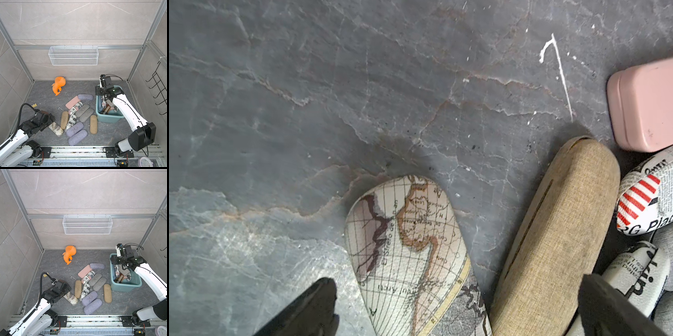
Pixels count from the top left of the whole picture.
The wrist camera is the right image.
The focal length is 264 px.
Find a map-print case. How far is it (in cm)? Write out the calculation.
Location: (422, 269)
Edges: (367, 312), (476, 276)
Span in pixels = sqrt((476 - 367)^2 + (312 - 276)^2) = 115 px
True span ≈ 6.2 cm
Distance from the camera = focal length * true span / span in pixels = 264 * 6.2 / 115 = 14.2 cm
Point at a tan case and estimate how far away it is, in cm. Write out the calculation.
Location: (553, 248)
Edges: (515, 238), (591, 269)
Span in pixels = sqrt((591 - 515)^2 + (269 - 238)^2) = 82 px
True span ≈ 5.7 cm
Distance from the camera = focal length * true span / span in pixels = 264 * 5.7 / 82 = 18.4 cm
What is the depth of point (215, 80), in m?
0.138
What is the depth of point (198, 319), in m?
0.138
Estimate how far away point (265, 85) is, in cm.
14.6
